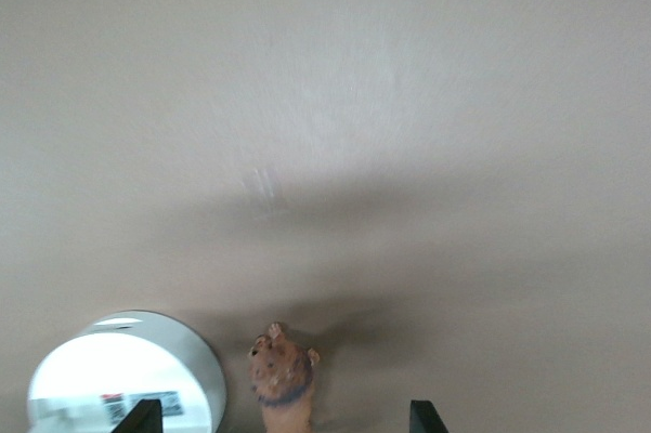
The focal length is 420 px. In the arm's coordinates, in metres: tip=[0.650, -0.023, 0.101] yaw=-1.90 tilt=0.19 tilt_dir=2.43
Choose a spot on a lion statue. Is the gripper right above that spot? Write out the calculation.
Lion statue: at (283, 395)
Where the gripper would land: (310, 303)
Gap right in the image ~ -0.008 m
Gap up in the image ~ -0.022 m
Image right, in the arm's axes = (cos(yaw), sin(yaw)) = (cos(-1.90), sin(-1.90)) = (-0.323, -0.946)
Image up, in the arm's axes = (-sin(yaw), cos(yaw)) = (0.946, -0.323)
Move = gap right * image right + gap up * image up = -0.008 * (-0.323, -0.946) + (-0.022) * (0.946, -0.323) = (-0.018, 0.015) m
Goal = tip + move = (0.650, -0.023) + (-0.018, 0.015) = (0.632, -0.008) m
Length of the move = sqrt((-0.018)**2 + 0.015**2) = 0.023 m
Lined up (within 0.02 m)? 0.023 >= 0.02, so no
